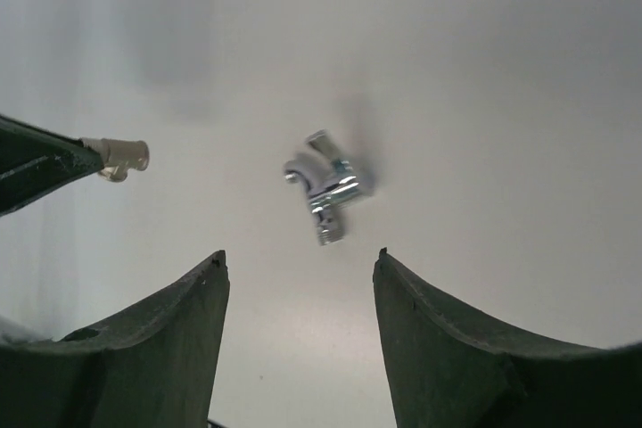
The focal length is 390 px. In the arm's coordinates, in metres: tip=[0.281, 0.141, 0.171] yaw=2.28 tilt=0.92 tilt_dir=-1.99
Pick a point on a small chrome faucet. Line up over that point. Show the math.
Small chrome faucet: pixel (334, 189)
Where the gripper would land: (408, 218)
Offset right in the image ≈ -0.053 m
Offset up in the image ≈ 0.023 m
Image right, in the arm's axes = (cos(yaw), sin(yaw)) = (cos(2.28), sin(2.28)) = (-0.651, 0.759)
Image up, in the arm's axes = (-sin(yaw), cos(yaw)) = (-0.759, -0.651)
Move = offset right × image right + offset up × image up = -0.053 × (-0.651, 0.759) + 0.023 × (-0.759, -0.651) = (0.017, -0.055) m
Goal = tip + move = (0.281, 0.141) + (0.017, -0.055) = (0.298, 0.086) m
Distance to move = √(0.017² + (-0.055)²) = 0.058 m
Lined up to begin with (within 0.02 m)? 0.058 ≥ 0.02, so no
